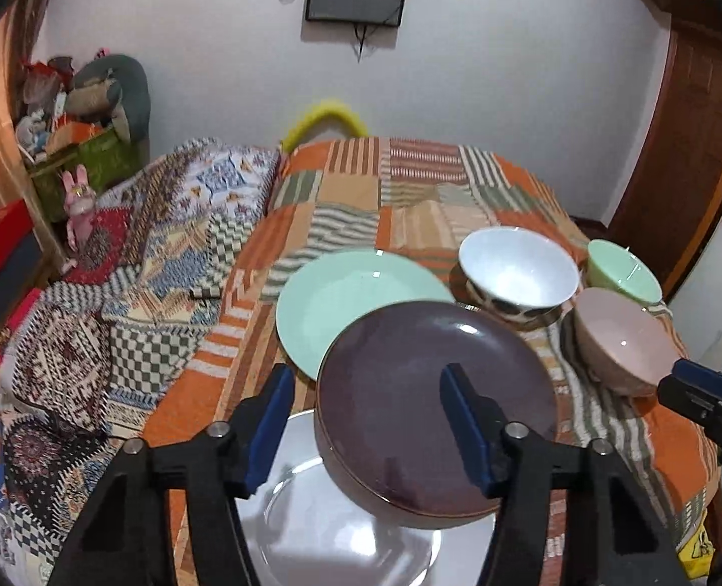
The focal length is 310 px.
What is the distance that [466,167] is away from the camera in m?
0.66

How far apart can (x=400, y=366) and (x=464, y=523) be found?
0.13 metres

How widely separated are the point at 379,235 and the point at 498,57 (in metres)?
1.38

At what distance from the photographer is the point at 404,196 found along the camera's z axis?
592 mm

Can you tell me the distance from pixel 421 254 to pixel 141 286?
453 millimetres

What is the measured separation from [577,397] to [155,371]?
518 millimetres

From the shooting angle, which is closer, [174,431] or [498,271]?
[174,431]

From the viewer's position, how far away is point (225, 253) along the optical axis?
470 millimetres

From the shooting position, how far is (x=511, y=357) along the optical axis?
0.24 metres

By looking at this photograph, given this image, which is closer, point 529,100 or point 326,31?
point 326,31

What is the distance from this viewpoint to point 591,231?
72.51 inches

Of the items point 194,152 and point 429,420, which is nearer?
point 429,420

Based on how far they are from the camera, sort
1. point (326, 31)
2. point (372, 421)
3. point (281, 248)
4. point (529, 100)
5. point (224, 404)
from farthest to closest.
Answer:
point (529, 100) → point (326, 31) → point (281, 248) → point (224, 404) → point (372, 421)

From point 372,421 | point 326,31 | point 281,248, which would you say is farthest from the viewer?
point 326,31

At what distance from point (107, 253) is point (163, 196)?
0.19 metres

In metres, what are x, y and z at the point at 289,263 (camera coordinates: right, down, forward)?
(-0.089, -0.036, 0.373)

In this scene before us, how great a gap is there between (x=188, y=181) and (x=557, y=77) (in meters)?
1.79

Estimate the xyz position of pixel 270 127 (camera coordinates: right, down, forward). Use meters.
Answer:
(-0.421, -0.762, 1.235)

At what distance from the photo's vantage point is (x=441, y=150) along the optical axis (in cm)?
69.5

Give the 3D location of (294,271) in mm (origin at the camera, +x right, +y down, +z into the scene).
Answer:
(-79, -25, 363)

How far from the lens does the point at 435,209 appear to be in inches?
20.30

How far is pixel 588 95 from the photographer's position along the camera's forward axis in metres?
1.16

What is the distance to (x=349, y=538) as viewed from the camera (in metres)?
0.16
